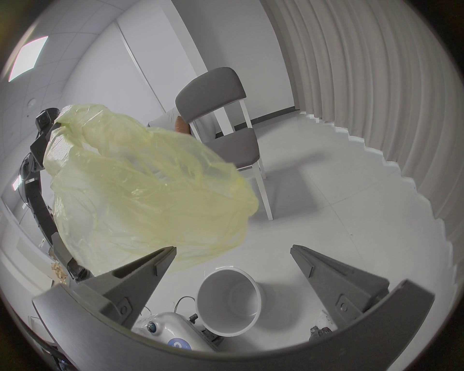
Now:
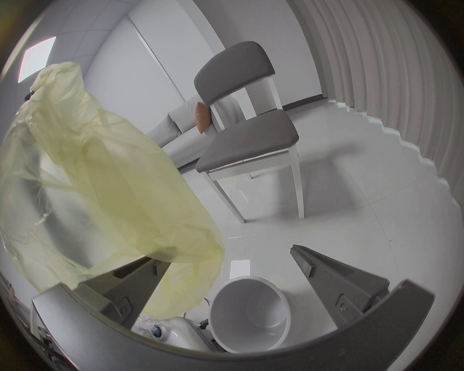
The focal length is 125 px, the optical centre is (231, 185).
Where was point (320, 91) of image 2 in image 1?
[293, 104]
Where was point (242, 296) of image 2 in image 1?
[224, 289]
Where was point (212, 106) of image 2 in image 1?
[190, 123]
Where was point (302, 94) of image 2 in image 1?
[276, 106]
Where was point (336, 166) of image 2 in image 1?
[302, 173]
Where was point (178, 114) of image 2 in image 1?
[159, 124]
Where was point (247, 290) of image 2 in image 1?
[227, 283]
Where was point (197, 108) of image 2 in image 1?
[176, 121]
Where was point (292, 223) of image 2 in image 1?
[263, 224]
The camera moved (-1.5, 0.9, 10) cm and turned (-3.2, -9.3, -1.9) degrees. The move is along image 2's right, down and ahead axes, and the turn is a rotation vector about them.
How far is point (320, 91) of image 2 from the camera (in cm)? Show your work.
Same point in image 1: (293, 104)
Lens distortion: too large to triangulate
Estimated depth ≈ 135.3 cm
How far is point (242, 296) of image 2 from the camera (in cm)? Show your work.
Same point in image 1: (224, 289)
Lens distortion: too large to triangulate
Estimated depth ≈ 38.3 cm
